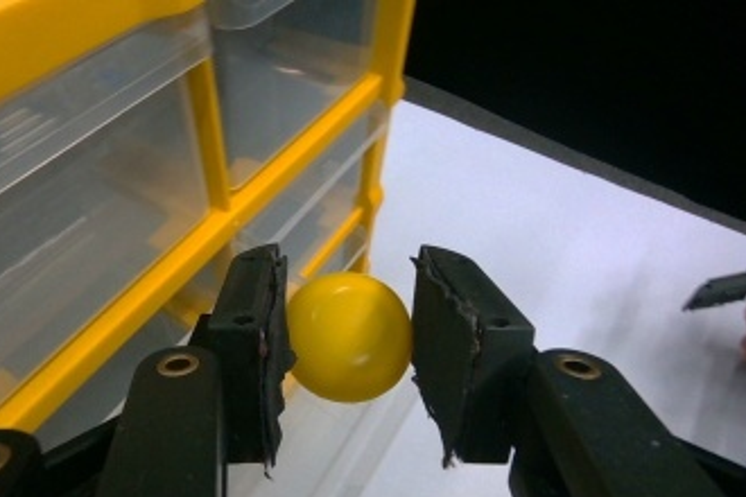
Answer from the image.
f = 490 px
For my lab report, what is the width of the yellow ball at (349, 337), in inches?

I'd say 0.9 inches.

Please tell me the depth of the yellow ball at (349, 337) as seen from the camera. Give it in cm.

Looks like 8.8 centimetres.

